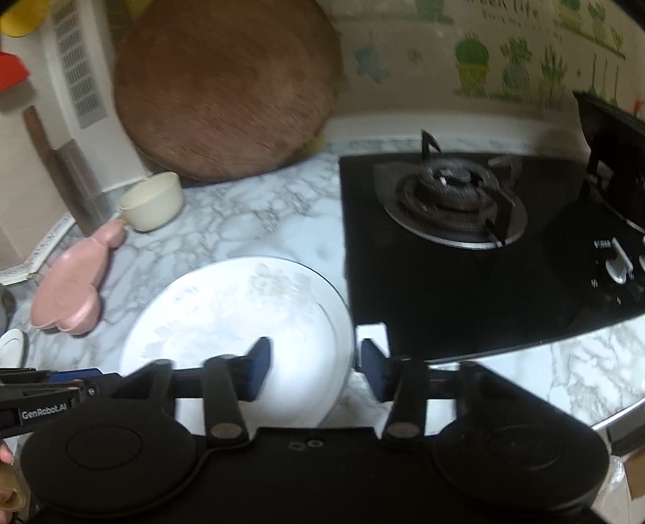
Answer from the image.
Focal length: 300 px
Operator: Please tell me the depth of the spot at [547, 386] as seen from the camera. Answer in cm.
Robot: About 17.4 centimeters from the camera.
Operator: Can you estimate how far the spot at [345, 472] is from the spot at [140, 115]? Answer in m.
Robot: Looks like 0.529 meters.
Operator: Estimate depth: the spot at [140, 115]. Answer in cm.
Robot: I'd estimate 37.5 centimeters.
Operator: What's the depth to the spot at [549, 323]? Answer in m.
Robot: I'd estimate 0.207 meters.
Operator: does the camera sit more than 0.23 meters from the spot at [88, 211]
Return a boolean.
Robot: True
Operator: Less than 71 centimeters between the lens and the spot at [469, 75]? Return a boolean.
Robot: True
